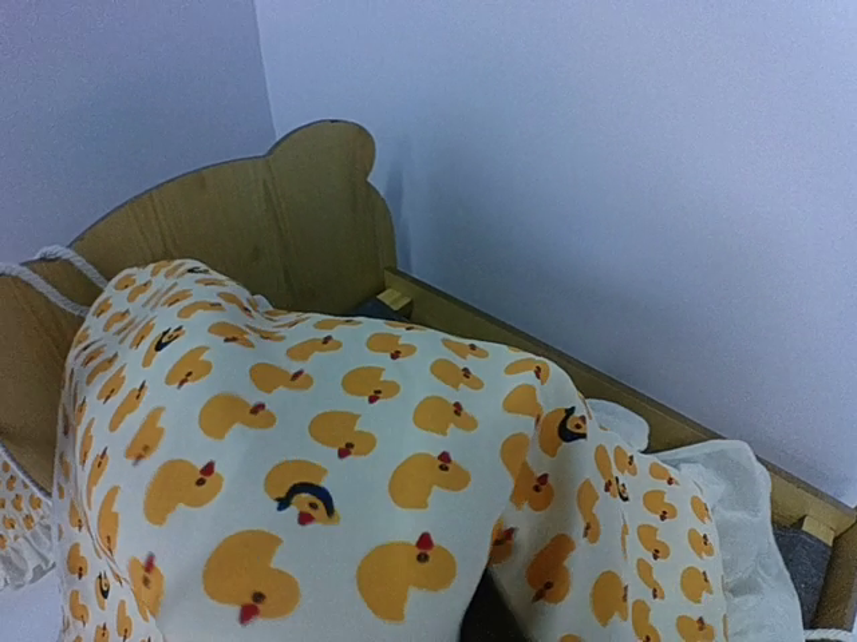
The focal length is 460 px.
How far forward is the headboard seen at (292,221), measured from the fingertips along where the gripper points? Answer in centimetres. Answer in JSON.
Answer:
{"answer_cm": 27.8}
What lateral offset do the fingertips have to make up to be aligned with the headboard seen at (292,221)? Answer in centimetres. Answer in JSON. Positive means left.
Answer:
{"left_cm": 9.3}
